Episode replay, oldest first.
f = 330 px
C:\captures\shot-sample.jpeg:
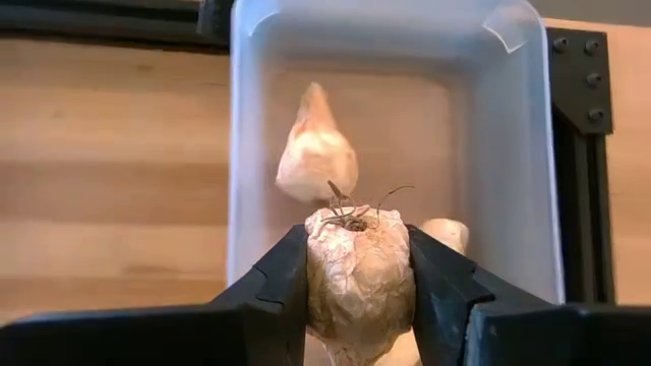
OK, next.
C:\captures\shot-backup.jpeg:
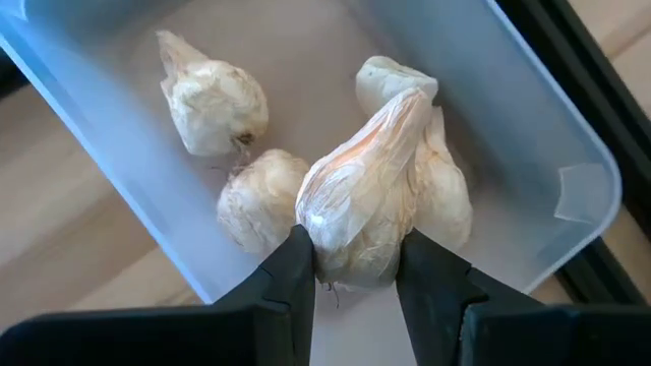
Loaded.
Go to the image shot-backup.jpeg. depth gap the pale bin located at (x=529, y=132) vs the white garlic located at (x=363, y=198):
3.3 centimeters
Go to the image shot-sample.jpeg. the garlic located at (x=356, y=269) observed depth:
8.5 centimeters
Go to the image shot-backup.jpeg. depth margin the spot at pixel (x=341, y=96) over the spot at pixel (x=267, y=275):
9.3 centimeters
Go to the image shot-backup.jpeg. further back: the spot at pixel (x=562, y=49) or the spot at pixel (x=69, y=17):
the spot at pixel (x=562, y=49)
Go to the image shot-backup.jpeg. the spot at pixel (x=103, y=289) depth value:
15.3 centimeters
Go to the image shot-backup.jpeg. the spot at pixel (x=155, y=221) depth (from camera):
9.5 centimeters
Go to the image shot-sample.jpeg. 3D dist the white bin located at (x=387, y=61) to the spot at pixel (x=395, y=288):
13.6 centimeters
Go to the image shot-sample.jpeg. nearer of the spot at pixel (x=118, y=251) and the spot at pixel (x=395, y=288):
the spot at pixel (x=395, y=288)
